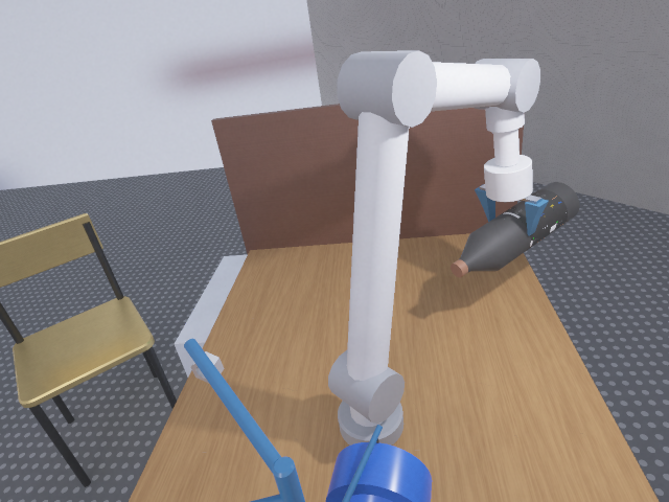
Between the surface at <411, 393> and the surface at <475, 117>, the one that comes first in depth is the surface at <411, 393>.
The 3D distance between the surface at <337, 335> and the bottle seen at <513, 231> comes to 0.41 meters.
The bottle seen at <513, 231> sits 0.84 meters from the camera.
